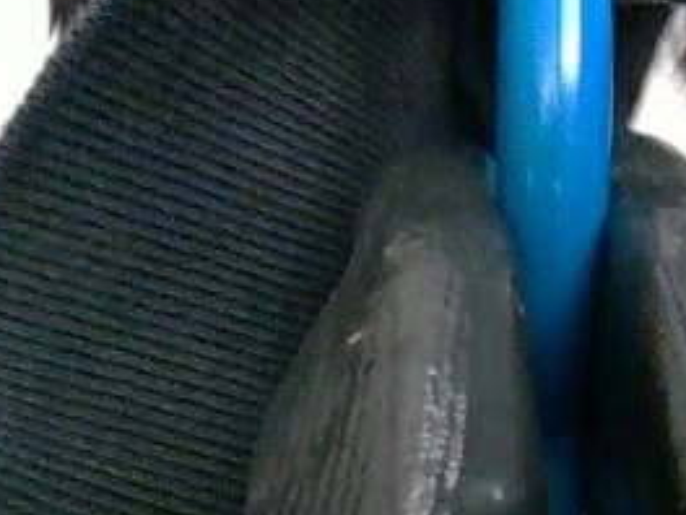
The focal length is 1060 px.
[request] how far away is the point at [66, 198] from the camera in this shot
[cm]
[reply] about 9.2 cm
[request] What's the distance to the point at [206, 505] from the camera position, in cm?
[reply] about 9.1 cm
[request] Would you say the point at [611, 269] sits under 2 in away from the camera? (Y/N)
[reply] N
